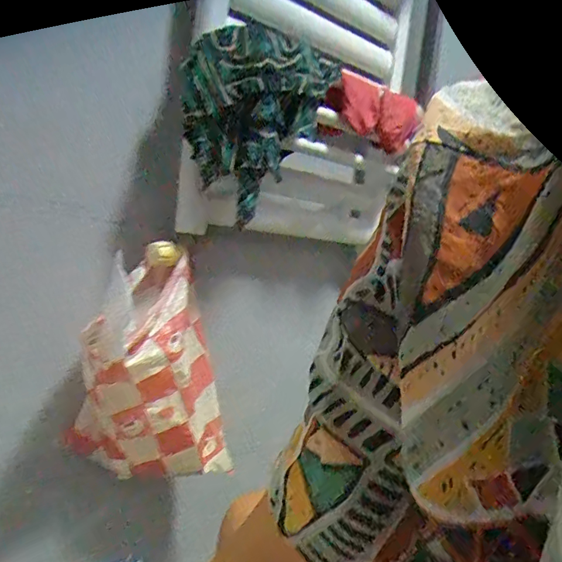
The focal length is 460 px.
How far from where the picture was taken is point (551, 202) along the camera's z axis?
0.17 metres

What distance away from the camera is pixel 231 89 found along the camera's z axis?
1.981 ft

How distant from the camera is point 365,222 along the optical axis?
928mm

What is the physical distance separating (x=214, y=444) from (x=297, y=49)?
0.60 m

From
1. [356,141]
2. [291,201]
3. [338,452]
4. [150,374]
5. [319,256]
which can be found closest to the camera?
[338,452]

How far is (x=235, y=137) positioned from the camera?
629mm

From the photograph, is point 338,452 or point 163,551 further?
point 163,551

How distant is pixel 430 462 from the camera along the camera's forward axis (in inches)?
8.12

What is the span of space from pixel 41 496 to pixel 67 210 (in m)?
0.46

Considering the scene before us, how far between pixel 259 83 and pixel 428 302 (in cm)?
49.1

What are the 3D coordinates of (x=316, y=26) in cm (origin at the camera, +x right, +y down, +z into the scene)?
(6.0, -43.0, 77.5)

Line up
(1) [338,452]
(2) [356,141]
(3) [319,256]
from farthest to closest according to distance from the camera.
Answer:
(3) [319,256] > (2) [356,141] > (1) [338,452]

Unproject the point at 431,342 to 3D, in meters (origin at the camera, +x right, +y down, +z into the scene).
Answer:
(0.066, 0.027, 0.201)

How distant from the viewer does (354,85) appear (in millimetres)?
733

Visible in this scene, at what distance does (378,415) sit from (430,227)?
100 mm

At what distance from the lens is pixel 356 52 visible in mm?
861

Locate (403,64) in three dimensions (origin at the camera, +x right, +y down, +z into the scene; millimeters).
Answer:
(249, -442, 932)

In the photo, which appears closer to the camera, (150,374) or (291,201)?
(150,374)

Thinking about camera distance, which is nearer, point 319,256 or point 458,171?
point 458,171

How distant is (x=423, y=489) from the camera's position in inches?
8.42

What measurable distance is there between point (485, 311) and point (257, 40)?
55.8 centimetres

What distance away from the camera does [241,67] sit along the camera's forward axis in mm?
607

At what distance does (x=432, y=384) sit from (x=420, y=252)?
59 mm
